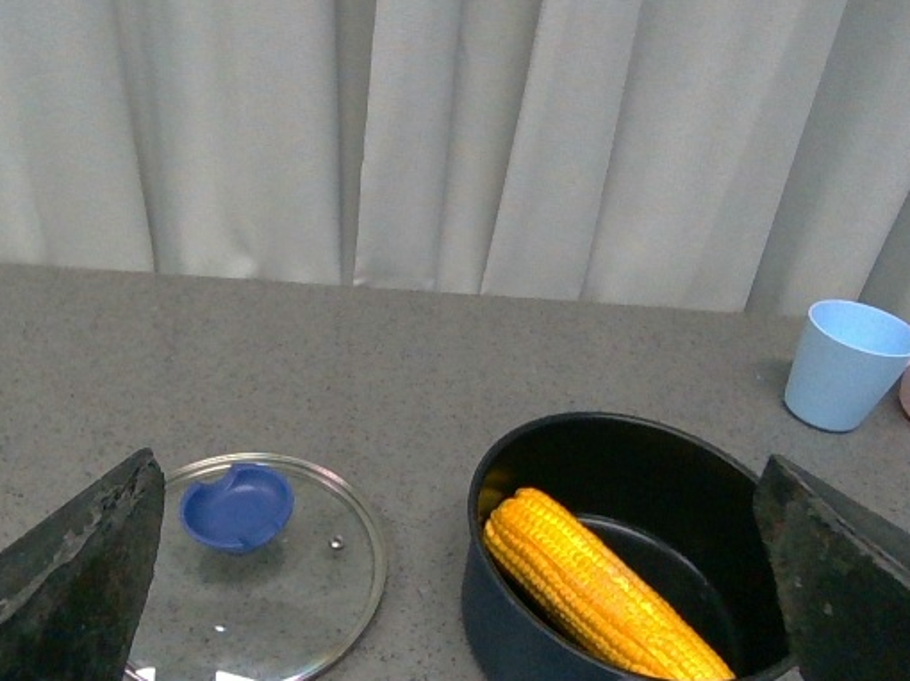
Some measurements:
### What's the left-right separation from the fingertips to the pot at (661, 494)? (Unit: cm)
right by 15.4

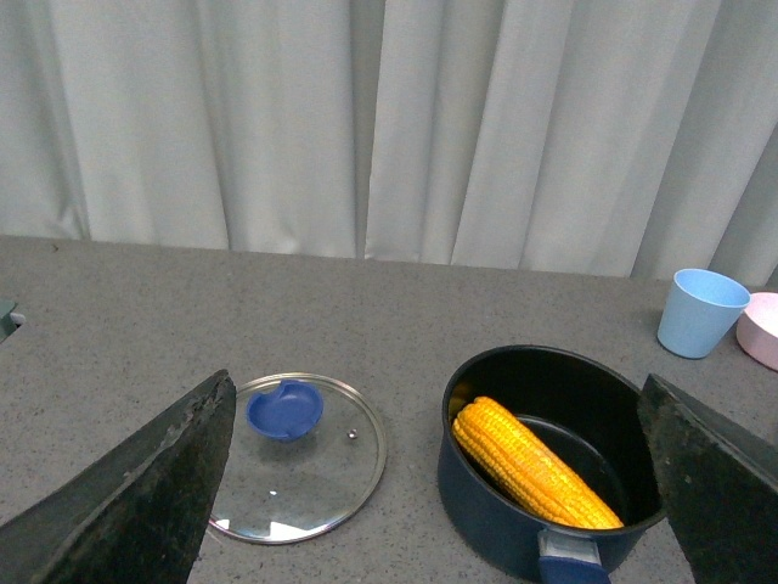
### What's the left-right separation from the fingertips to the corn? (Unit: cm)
right by 8.9

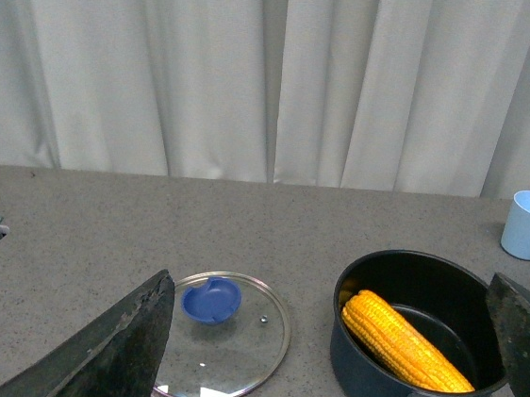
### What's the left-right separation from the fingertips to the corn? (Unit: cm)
right by 8.7

